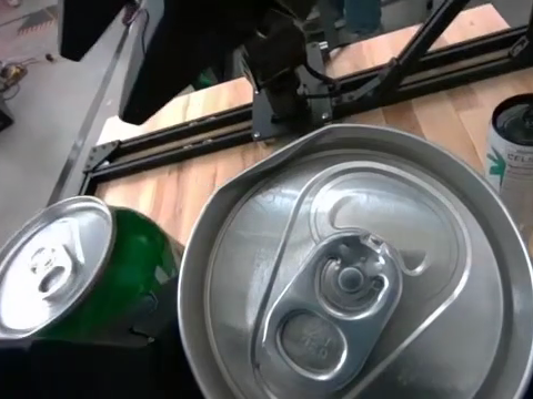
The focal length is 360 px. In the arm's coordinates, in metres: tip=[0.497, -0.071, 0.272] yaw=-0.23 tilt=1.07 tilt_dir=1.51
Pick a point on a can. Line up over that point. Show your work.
Can: pixel (532, 126)
Going straight down, the gripper lands at: (342, 265)
Gap right in the picture ≈ 0.127 m
Gap up in the picture ≈ 0.157 m
Picture right, in the arm's axes = (cos(yaw), sin(yaw)) = (cos(-0.23), sin(-0.23)) = (0.974, -0.228)
Picture up, in the arm's axes = (-sin(yaw), cos(yaw)) = (0.228, 0.974)
Move = gap right × picture right + gap up × picture up = 0.127 × (0.974, -0.228) + 0.157 × (0.228, 0.974) = (0.159, 0.124) m
Goal = tip + move = (0.497, -0.071) + (0.159, 0.124) = (0.656, 0.053) m
Distance to move = √(0.159² + 0.124²) = 0.202 m
Lined up before the move (within 0.02 m)? 0.202 ≥ 0.02, so no
